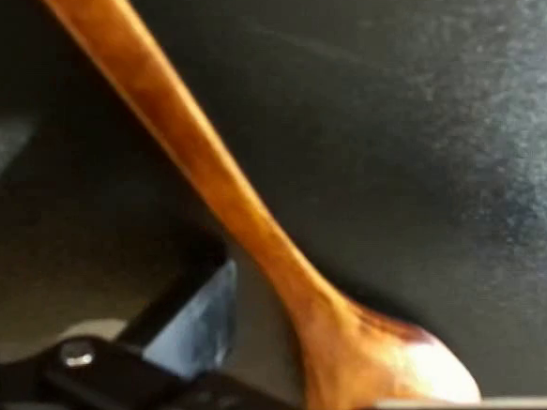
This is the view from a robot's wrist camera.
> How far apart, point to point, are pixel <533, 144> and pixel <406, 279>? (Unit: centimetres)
4.2 cm
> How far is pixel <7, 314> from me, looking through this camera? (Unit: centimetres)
13.9 cm
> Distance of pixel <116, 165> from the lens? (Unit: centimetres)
13.4 cm
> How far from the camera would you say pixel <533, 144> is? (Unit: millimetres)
157 mm
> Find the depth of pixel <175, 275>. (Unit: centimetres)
14.6 cm
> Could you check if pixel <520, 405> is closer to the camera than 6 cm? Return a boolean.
false
